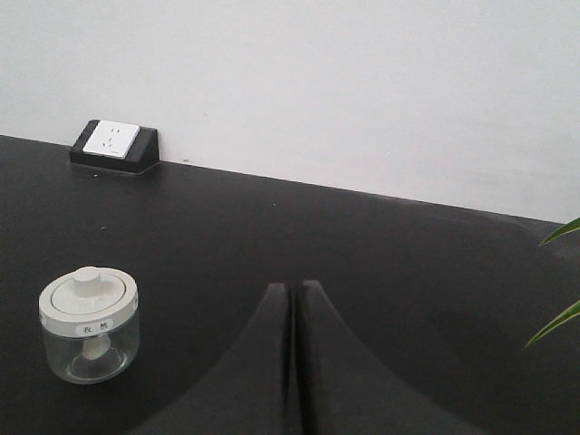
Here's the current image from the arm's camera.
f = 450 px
the jar at (x=90, y=323) observed depth: 0.378 meters
camera distance the spot at pixel (x=43, y=38) minus the spot at pixel (x=43, y=352): 0.448 meters
the spot at pixel (x=145, y=49) to the spot at pixel (x=470, y=321) depth separation: 0.301 meters
the spot at pixel (x=19, y=196) distance from lens: 0.745 meters
lens-to-spot at pixel (x=24, y=221) distance: 0.671 meters
